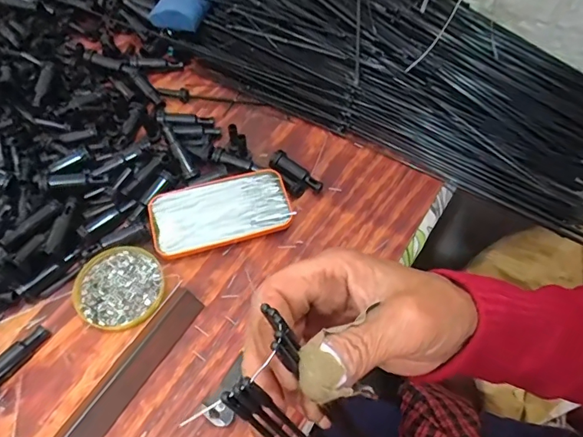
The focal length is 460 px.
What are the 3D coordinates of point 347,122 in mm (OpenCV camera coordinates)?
(71, -121, 580)

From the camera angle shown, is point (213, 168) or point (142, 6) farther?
point (142, 6)

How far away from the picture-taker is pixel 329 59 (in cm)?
60.8

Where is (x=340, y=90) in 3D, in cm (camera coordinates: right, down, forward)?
(6.3, -16.4, 59.5)

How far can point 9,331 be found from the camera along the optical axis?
0.457 metres

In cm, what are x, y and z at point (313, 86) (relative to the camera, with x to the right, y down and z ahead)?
(2.9, -17.1, 60.0)

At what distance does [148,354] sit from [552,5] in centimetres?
64.6

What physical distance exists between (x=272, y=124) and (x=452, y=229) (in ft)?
2.150

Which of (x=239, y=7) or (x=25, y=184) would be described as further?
(x=239, y=7)

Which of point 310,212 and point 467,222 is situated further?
point 467,222

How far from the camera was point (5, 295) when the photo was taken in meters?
0.451

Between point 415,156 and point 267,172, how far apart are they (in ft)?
0.602

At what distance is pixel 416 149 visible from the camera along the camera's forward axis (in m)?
0.565

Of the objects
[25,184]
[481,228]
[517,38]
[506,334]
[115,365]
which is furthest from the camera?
[481,228]

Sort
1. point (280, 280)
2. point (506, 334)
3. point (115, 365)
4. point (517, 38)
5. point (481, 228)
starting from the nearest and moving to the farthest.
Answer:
1. point (280, 280)
2. point (506, 334)
3. point (115, 365)
4. point (517, 38)
5. point (481, 228)

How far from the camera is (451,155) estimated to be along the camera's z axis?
556 mm

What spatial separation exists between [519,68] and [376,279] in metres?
0.496

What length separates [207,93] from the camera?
0.620 meters

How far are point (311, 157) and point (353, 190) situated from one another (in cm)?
7.2

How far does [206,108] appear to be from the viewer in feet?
2.001

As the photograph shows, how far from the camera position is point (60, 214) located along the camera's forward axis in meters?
0.492

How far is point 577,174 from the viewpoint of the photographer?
0.550 m

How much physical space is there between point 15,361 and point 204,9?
1.544 ft
